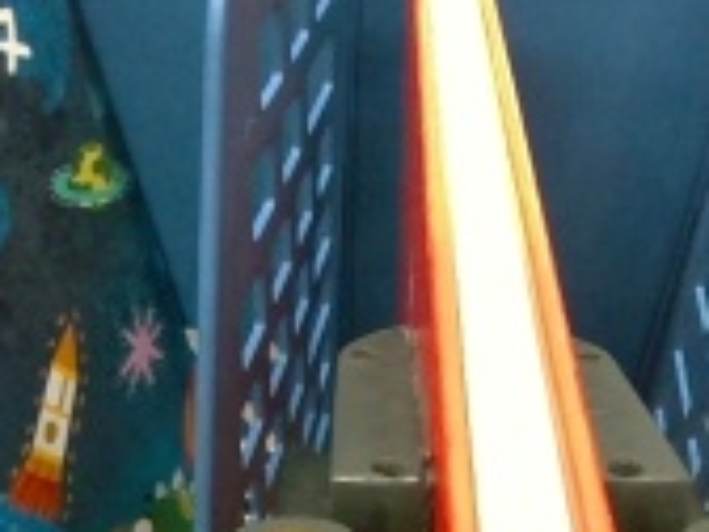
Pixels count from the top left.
Could you estimate how much farther the spot at pixel [605, 107] is from the camera than the spot at pixel [276, 209]? (Unit: cm) A rough figure will do.
Answer: The spot at pixel [605, 107] sits deeper in the scene than the spot at pixel [276, 209], by 4 cm.
Roughly how far is the spot at pixel [276, 209] from the spot at pixel [605, 107] in the actual scene? (Unit: cm) A rough figure will do.
Answer: Between the spot at pixel [276, 209] and the spot at pixel [605, 107], the distance is 8 cm.
Which one is farther, camera-wise: the spot at pixel [706, 432] or the spot at pixel [685, 230]?
Answer: Between the spot at pixel [706, 432] and the spot at pixel [685, 230], the greater distance from the camera belongs to the spot at pixel [685, 230].
